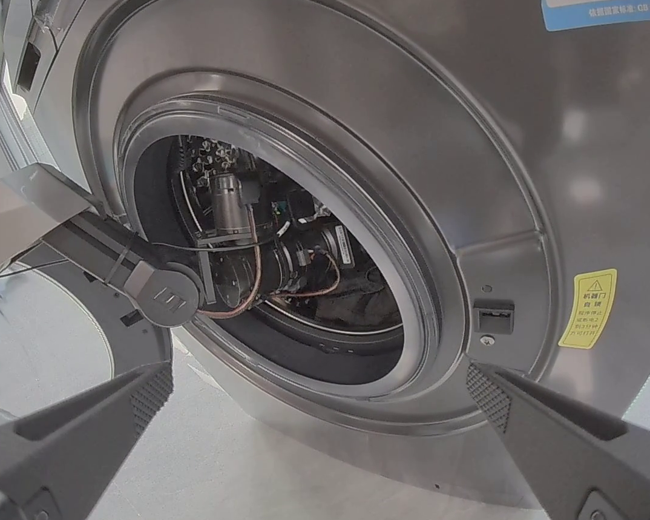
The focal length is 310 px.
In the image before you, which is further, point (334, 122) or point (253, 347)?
point (253, 347)

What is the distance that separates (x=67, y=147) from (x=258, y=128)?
11.46 inches

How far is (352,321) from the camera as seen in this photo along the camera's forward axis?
39.0 centimetres

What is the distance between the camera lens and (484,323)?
0.546 feet

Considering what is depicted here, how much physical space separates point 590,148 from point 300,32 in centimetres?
11.4

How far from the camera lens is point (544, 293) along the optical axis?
5.13 inches

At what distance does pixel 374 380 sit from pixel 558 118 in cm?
25.3

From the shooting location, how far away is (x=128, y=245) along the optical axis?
0.739 ft

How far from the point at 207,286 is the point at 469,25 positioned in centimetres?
25.4

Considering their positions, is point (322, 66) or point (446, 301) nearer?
point (322, 66)

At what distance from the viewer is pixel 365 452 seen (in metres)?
0.432

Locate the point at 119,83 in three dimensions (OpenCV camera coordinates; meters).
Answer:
(-0.145, -0.120, 0.172)

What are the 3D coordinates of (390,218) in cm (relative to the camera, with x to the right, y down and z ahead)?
(3.2, -1.9, 15.0)

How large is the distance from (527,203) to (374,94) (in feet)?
0.238

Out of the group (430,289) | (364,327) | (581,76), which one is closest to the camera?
(581,76)

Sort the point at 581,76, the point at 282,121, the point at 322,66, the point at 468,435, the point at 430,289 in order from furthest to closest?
the point at 468,435 → the point at 430,289 → the point at 282,121 → the point at 322,66 → the point at 581,76

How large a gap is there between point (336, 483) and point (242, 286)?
455 mm

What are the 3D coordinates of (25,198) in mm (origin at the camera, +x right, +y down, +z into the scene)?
(-220, -36, 172)

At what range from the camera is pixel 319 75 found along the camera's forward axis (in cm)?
11.4

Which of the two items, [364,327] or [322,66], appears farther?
[364,327]

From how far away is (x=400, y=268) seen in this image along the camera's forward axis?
165mm

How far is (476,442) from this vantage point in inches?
10.19

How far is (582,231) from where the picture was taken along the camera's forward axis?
0.332 ft
